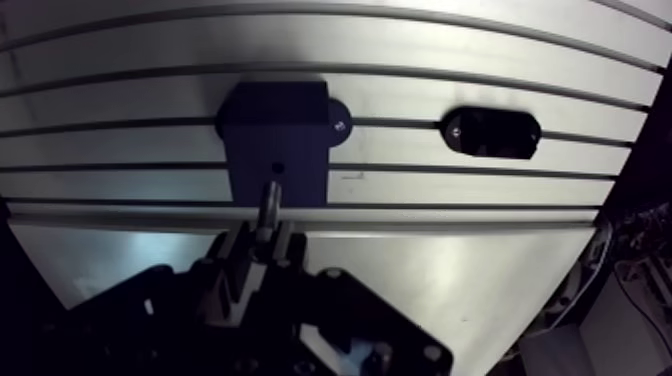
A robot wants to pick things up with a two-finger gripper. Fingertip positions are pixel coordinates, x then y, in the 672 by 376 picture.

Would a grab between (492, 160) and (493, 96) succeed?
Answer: Yes

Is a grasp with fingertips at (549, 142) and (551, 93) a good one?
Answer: No

